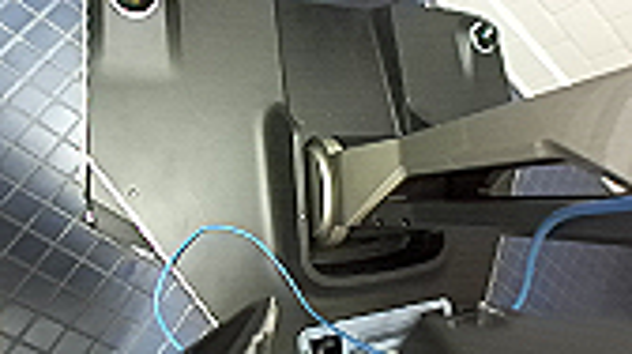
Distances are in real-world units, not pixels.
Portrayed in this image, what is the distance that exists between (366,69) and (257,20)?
7.28 inches

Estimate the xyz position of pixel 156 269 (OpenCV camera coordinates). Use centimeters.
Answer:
(-29.5, 15.8, 63.9)

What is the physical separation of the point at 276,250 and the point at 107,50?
295mm

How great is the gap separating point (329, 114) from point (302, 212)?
0.580ft

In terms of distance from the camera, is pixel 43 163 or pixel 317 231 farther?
pixel 43 163

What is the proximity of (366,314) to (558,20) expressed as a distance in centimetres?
86.8

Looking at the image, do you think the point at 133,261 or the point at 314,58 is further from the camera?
the point at 133,261

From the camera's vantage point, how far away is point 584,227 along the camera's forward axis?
17.5 centimetres

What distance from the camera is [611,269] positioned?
1137mm

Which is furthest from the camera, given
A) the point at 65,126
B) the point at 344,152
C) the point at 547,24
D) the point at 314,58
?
the point at 547,24

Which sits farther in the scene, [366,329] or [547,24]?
[547,24]

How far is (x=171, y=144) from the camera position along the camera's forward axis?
14.95 inches

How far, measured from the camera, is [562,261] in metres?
1.059

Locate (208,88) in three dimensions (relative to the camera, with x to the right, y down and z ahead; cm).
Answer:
(-12.4, -11.8, 40.6)

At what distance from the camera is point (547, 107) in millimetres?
174

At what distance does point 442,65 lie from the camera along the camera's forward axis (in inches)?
21.24

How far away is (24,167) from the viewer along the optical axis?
584 millimetres

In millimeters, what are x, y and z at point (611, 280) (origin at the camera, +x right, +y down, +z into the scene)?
(1016, 320, 1131)

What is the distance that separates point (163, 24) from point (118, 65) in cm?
7.4

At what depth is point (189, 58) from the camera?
1.326 ft

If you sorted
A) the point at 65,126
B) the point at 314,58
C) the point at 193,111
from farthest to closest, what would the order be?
the point at 65,126 > the point at 314,58 > the point at 193,111

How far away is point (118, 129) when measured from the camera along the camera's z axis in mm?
365

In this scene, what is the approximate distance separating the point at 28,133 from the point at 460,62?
75.9cm
